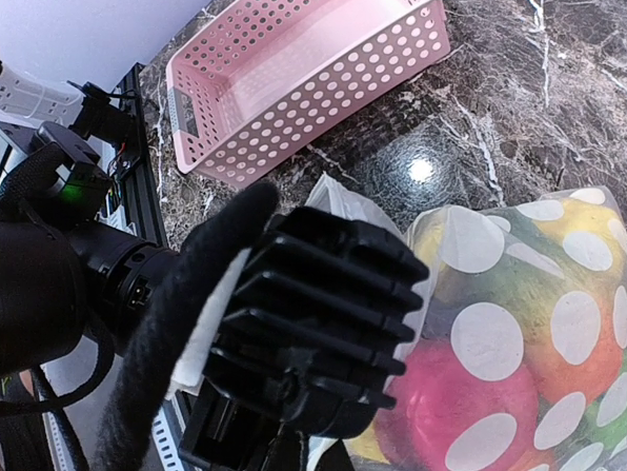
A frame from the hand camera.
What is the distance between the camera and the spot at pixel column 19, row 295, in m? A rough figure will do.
0.09 m
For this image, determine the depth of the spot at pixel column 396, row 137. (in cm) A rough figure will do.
32 cm
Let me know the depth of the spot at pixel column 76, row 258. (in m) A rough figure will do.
0.12 m
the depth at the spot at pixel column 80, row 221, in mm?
163 mm
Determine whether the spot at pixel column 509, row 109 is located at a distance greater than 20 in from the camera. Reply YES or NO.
NO
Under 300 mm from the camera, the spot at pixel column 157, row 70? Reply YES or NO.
NO
